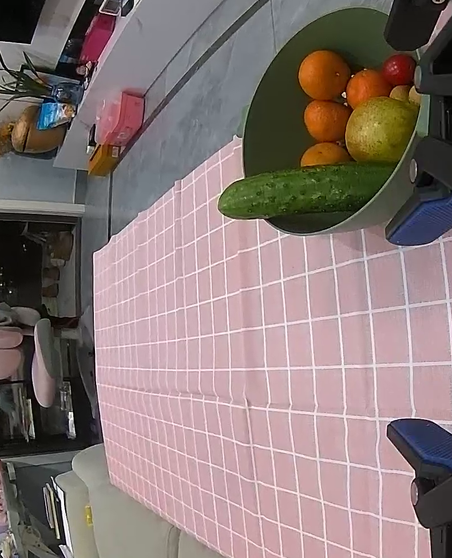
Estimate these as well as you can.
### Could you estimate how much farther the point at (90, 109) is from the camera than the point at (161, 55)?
0.37 metres

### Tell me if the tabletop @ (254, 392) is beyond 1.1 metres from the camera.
No

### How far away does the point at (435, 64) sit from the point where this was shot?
0.08 metres

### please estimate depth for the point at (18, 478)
2.30 metres

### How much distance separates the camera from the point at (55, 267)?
3.81 metres

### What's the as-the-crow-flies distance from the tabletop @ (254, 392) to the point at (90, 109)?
2.14 metres

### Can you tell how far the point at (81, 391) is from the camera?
2.62 metres

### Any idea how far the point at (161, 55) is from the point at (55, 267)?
2.55 metres

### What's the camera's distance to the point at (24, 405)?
2.48 metres

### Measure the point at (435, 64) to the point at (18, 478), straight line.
2.92 metres

